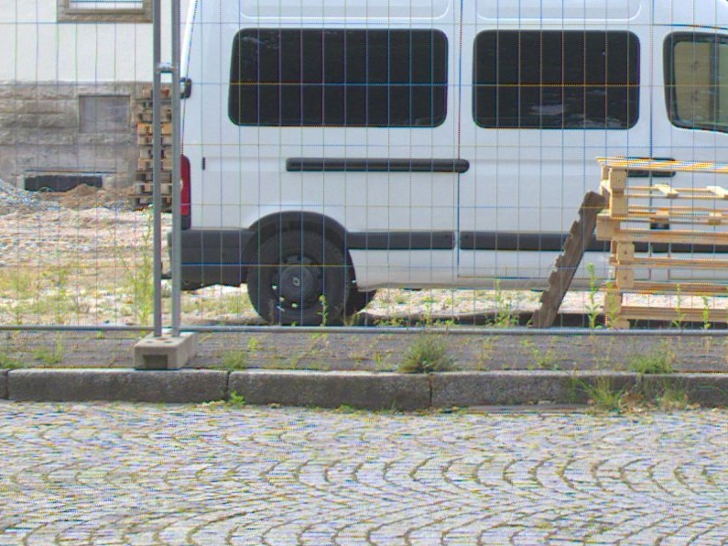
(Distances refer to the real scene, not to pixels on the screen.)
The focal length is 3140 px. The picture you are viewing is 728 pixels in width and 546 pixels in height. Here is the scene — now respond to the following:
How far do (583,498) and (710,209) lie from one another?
9.98 m

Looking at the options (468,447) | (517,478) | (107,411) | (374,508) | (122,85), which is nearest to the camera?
(374,508)

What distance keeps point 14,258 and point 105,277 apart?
308cm

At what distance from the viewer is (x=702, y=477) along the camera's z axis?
38.2ft

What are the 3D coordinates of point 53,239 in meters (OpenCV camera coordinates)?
(-3.26, -0.35, 33.21)

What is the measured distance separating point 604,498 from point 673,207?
32.4 feet

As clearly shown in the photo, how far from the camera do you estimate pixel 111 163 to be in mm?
50151

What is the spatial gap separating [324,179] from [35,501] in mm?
10122

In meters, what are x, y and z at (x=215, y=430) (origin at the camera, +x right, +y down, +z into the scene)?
(-0.64, 0.67, 13.62)

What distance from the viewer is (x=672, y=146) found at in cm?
2071

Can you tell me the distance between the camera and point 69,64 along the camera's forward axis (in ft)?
164

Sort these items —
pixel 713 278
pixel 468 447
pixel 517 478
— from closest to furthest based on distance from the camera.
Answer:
pixel 517 478
pixel 468 447
pixel 713 278

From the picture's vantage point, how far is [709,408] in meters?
14.9

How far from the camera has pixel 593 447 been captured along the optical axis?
1281 cm

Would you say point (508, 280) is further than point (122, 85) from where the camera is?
No

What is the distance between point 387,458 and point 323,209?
29.0ft

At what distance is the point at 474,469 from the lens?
38.4ft

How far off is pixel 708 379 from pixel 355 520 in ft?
16.5

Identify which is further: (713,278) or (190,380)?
(713,278)

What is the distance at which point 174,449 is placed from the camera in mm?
12677

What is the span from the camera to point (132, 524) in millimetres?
10391

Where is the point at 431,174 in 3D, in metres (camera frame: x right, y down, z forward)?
(0.45, -0.65, 20.90)

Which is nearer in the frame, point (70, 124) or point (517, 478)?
point (517, 478)
